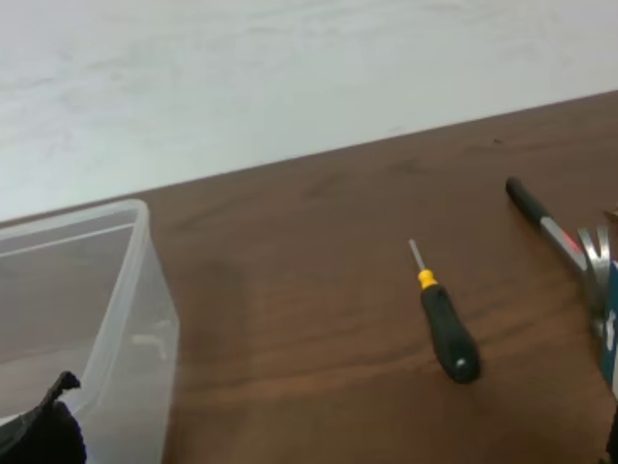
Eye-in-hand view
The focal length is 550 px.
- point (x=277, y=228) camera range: 49.8cm
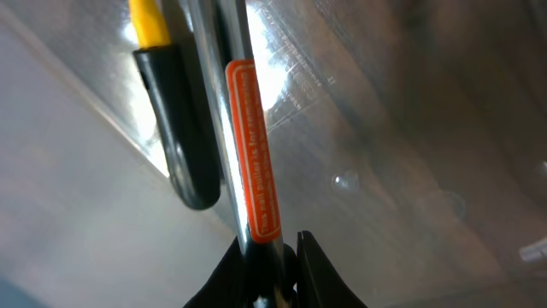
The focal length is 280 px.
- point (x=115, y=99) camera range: 13.7cm
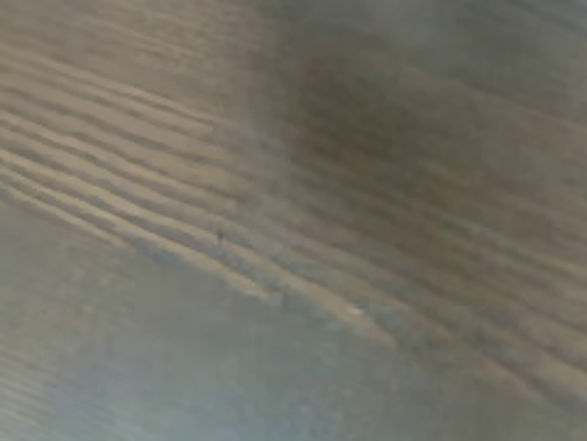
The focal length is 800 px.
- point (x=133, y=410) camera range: 37.7cm
